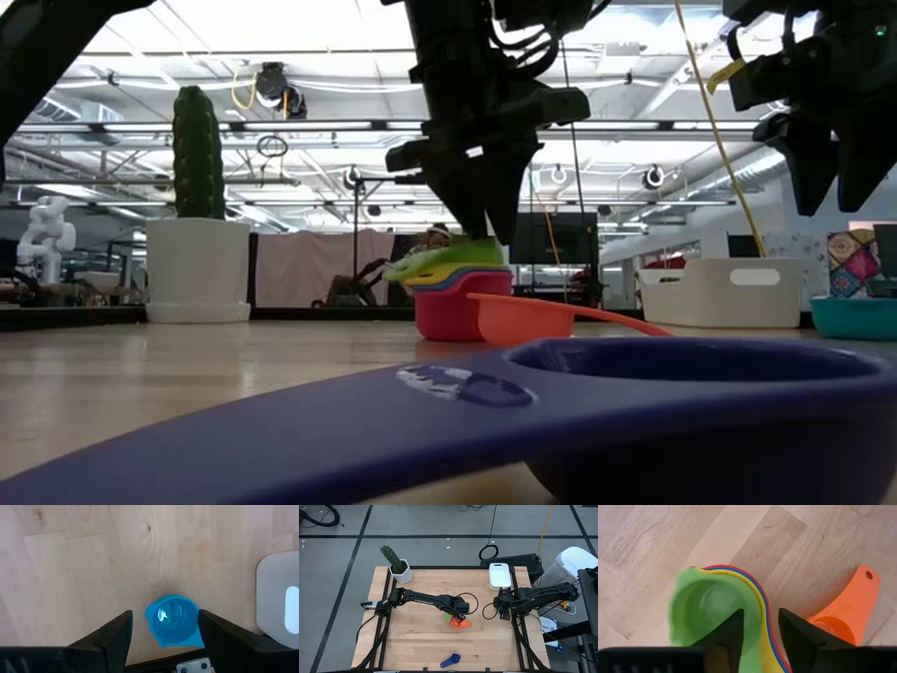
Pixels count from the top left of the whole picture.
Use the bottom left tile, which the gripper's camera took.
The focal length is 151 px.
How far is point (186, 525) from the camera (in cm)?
19.9
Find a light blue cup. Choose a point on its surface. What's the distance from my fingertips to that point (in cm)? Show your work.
Where the fingertips would meet: pixel (164, 616), depth ≈ 10.9 cm
Light blue cup: pixel (173, 619), depth ≈ 21.9 cm
Ahead = object depth − fingertip depth = 21.9 − 10.9 = 11.0 cm
Right of the fingertips ≈ 2.3 cm
Down from the fingertips ≈ 2.4 cm
Straight-line distance = √(ahead² + right² + down²) = √(11.0² + 2.3² + 2.4²) = 11.5 cm
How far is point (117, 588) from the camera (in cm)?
20.3
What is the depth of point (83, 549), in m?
0.188
